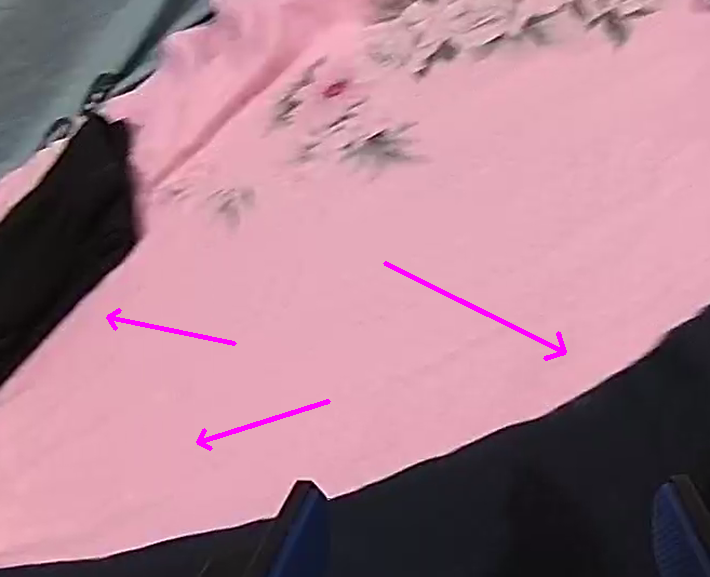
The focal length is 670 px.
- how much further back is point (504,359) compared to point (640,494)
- 68 mm
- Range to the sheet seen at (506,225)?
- 280 mm
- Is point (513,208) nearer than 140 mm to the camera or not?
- no
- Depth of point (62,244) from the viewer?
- 461 mm
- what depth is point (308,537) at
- 105 mm
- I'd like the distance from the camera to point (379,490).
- 226 mm
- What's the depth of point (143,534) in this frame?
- 289 mm
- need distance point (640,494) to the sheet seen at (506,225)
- 142 mm
